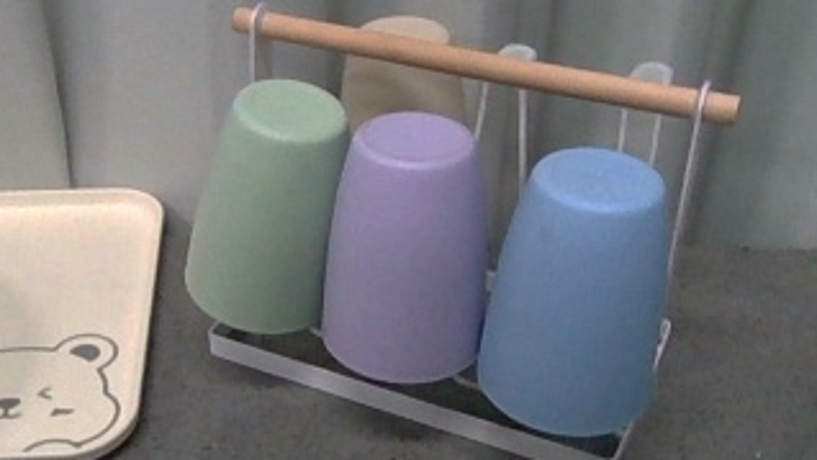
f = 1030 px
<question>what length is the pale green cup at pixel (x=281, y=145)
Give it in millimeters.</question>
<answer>122 millimeters</answer>
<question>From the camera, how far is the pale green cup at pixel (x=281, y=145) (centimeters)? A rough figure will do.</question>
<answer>45 centimeters</answer>
